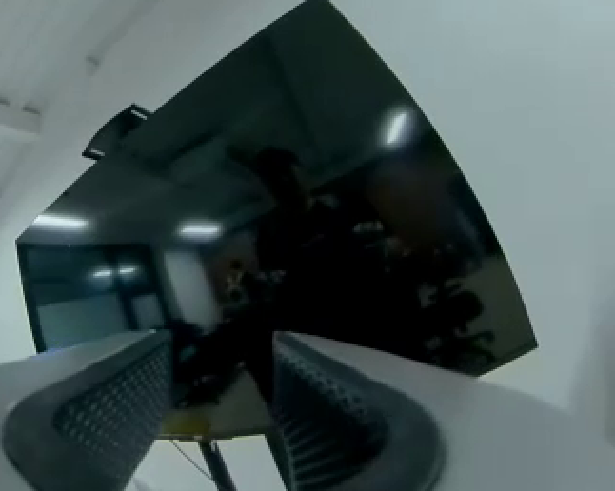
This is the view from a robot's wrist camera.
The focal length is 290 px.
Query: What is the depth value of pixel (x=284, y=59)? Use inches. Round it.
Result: About 18 in
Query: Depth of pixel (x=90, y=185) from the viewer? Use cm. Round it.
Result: About 59 cm
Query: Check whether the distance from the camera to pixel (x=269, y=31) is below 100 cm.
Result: Yes
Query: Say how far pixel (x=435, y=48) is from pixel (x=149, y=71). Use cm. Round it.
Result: About 123 cm
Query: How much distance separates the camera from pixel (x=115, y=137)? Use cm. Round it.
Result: About 67 cm
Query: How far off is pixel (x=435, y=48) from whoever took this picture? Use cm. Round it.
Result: About 78 cm
